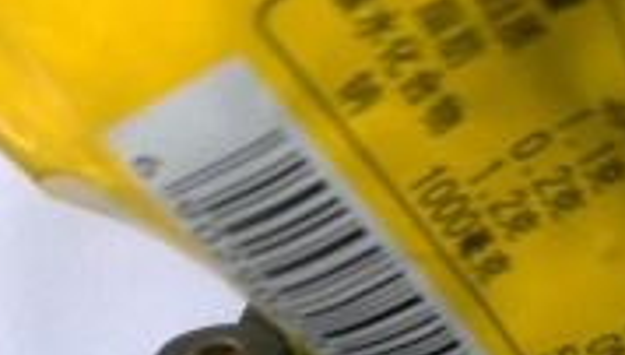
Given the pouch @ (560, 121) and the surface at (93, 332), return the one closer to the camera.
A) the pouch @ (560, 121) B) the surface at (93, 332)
A) the pouch @ (560, 121)
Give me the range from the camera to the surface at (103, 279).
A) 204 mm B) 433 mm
A) 204 mm
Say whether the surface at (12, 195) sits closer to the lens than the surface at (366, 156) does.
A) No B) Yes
A) No
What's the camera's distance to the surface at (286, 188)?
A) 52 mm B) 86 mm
A) 52 mm
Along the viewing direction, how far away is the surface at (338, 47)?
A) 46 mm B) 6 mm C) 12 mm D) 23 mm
A) 46 mm
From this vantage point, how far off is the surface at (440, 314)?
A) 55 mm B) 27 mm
A) 55 mm
